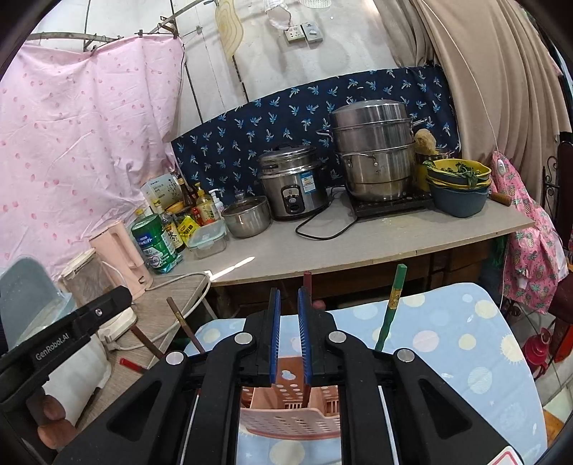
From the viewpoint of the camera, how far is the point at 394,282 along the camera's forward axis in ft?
0.558

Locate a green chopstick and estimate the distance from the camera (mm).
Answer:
(392, 304), 170 mm

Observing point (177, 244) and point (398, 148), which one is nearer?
point (398, 148)

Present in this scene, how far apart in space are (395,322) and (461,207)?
1.439 ft

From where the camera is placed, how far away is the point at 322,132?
0.923 metres

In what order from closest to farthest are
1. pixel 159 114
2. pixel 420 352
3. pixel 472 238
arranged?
pixel 420 352
pixel 472 238
pixel 159 114

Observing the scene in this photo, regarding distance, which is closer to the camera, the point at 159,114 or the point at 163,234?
the point at 163,234

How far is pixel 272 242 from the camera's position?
73.9 cm

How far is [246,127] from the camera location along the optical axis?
3.131ft

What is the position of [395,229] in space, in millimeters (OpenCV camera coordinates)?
(312, -30, 595)

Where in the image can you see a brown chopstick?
(307, 286)

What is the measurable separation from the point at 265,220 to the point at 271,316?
0.766m

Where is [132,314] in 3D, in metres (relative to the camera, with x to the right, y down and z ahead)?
(-0.413, 0.199, 0.460)

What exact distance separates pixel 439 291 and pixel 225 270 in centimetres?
58.1

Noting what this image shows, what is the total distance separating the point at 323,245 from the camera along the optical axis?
633 millimetres

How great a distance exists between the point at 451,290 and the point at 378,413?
0.468 meters

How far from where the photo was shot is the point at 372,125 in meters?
0.555

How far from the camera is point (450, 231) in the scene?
499mm

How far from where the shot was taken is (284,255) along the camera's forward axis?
2.117ft
